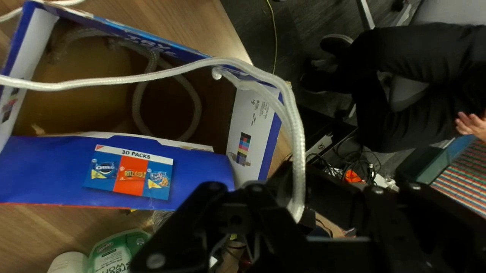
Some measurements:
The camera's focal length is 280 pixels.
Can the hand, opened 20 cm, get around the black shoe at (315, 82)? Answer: yes
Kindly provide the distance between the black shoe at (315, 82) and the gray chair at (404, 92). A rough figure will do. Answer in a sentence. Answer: Between the black shoe at (315, 82) and the gray chair at (404, 92), the distance is 44 cm.
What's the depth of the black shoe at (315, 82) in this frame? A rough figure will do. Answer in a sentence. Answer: The distance between the lens and the black shoe at (315, 82) is 133 cm.
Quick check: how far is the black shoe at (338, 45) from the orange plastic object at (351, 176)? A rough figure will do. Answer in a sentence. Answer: The 3D distance between the black shoe at (338, 45) and the orange plastic object at (351, 176) comes to 61 cm.
